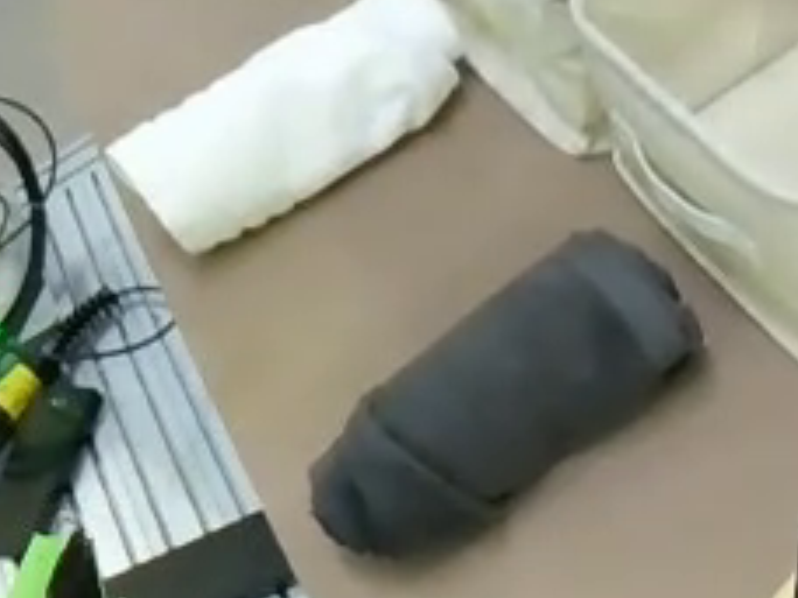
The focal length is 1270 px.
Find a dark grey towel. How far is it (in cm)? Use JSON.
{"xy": [568, 354], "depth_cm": 61.8}
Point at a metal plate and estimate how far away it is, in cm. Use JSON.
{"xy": [162, 484], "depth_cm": 90.8}
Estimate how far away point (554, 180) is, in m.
0.784
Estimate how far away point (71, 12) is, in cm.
110.9
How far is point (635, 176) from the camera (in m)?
0.721
